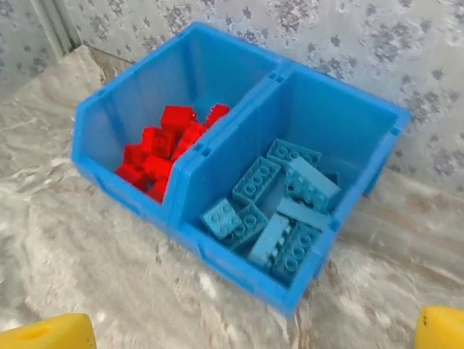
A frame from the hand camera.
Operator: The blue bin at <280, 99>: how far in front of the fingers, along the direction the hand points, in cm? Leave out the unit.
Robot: 38.3
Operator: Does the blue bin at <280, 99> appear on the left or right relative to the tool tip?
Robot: right
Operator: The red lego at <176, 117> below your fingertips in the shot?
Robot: no
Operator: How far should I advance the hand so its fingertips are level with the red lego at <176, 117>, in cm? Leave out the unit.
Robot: 43.1
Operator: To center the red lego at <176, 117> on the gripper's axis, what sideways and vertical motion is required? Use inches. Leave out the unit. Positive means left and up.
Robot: (+3.9, -2.6)
